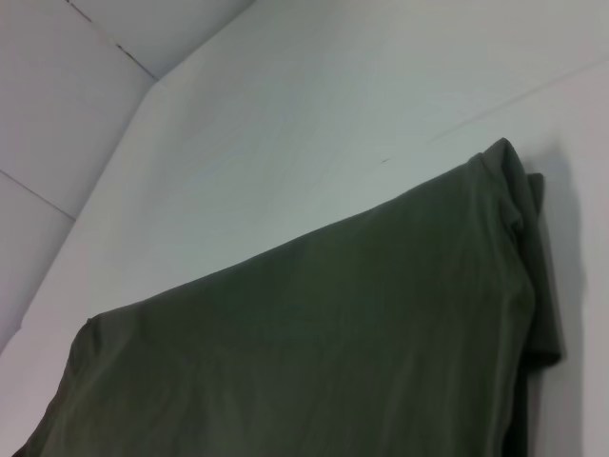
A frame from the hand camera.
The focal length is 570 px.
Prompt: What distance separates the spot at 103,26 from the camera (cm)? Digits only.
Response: 113.0

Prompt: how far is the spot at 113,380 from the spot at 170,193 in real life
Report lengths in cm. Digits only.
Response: 28.8

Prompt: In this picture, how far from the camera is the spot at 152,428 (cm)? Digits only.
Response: 45.1

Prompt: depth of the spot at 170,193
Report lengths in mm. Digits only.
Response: 764

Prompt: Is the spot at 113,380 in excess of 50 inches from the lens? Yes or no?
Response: no

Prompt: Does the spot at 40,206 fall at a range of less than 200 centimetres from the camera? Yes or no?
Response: yes

